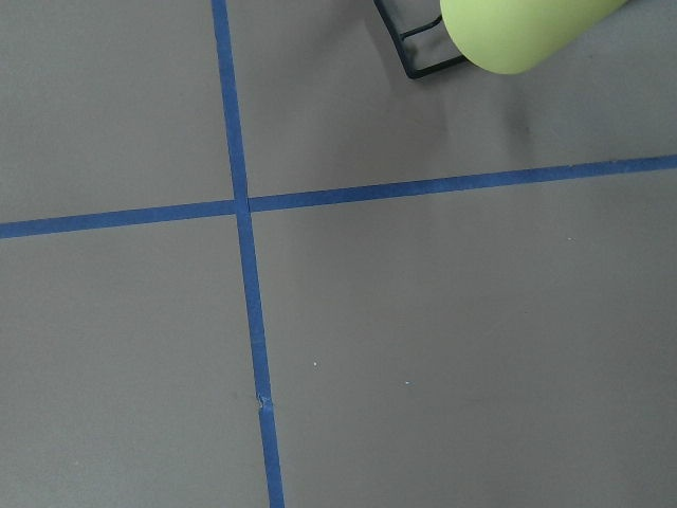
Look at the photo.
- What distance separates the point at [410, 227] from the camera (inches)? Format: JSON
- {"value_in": 13.6}
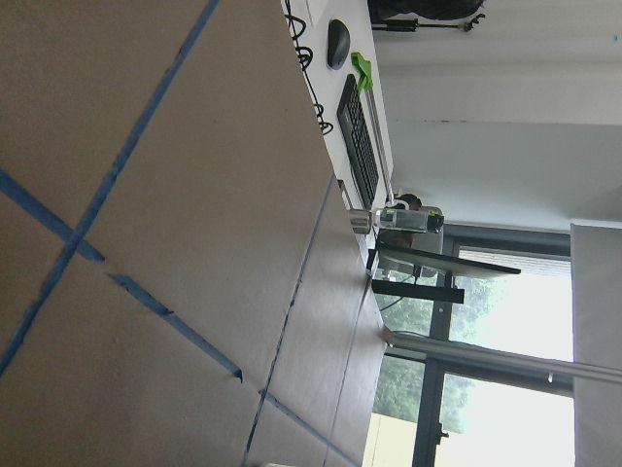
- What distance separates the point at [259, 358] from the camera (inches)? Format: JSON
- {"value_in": 24.1}
